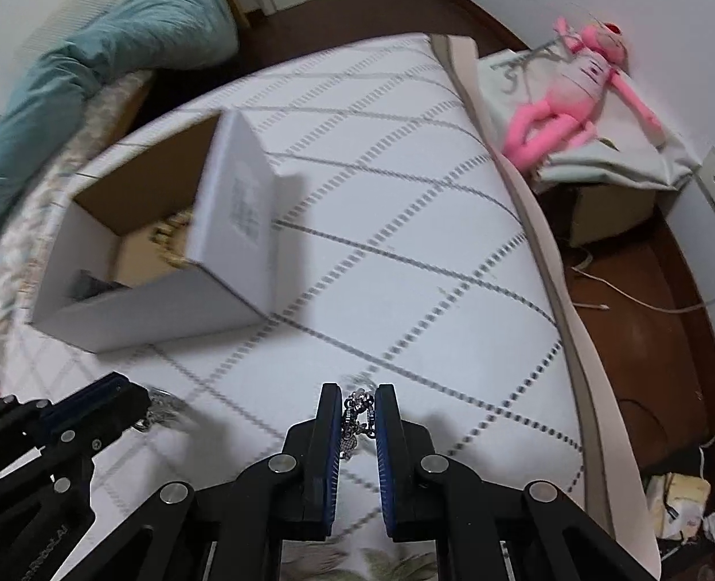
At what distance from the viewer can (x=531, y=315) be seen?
161 mm

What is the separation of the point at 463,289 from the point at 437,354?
3.6 centimetres

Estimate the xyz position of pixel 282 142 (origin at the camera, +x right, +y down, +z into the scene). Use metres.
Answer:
(-0.060, -0.119, 0.263)

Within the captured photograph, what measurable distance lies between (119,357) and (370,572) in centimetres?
22.0

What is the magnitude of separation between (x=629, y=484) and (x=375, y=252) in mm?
203

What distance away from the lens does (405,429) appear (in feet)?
0.272

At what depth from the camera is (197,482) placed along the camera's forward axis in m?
0.165

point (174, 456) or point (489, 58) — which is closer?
point (174, 456)

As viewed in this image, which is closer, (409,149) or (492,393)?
(492,393)

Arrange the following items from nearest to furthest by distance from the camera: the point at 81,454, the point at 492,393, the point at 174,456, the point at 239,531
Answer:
the point at 239,531 → the point at 81,454 → the point at 492,393 → the point at 174,456

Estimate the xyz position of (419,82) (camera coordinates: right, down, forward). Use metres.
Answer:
(0.052, -0.174, 0.257)

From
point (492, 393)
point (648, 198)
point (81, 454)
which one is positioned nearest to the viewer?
point (81, 454)

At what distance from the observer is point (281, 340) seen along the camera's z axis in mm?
189

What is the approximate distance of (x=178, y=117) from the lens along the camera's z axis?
346 millimetres

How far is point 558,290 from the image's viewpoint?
0.190 metres

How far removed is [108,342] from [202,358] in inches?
3.31

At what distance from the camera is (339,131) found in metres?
0.252

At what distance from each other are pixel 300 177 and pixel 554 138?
0.472 m

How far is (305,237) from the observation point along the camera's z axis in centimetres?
21.5

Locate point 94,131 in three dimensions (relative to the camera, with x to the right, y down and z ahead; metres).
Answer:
(-0.531, -0.330, 0.517)

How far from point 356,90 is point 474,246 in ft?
0.607

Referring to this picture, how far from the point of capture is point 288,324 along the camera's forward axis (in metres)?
0.192
